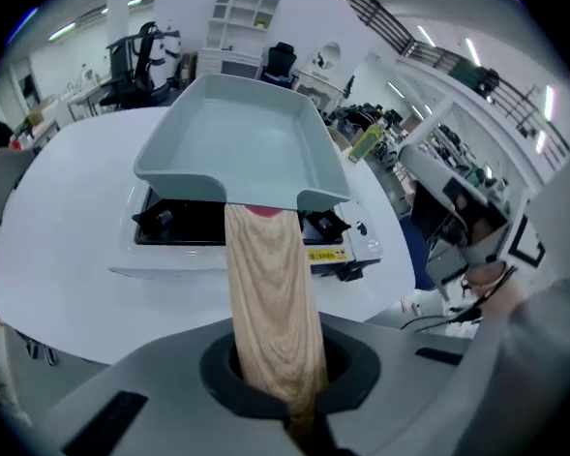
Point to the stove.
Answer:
[345, 253]

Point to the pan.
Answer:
(240, 145)

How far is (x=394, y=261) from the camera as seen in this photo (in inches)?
13.38

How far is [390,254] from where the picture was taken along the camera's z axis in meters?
0.345

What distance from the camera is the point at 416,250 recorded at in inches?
26.56

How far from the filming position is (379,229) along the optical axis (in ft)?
1.211

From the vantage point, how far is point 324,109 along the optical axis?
2726 mm

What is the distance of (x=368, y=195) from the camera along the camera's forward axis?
42.2 centimetres

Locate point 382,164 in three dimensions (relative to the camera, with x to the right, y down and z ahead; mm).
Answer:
(2242, -1485, 2879)

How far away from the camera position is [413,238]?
0.692 m

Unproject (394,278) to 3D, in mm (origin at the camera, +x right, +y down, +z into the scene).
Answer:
(283, 127, 315)

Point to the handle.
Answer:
(269,296)

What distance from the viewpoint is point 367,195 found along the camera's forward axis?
1.378 ft
